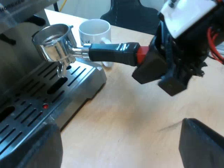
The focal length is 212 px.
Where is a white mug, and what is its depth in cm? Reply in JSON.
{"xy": [95, 30], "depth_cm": 57.4}
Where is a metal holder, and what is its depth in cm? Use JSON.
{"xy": [56, 42], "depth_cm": 32.3}
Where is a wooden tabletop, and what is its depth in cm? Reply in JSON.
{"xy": [140, 111], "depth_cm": 45.5}
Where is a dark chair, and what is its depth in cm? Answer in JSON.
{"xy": [133, 14], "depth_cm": 120.4}
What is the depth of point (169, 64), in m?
0.216
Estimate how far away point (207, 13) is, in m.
0.198
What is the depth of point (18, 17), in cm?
26.3
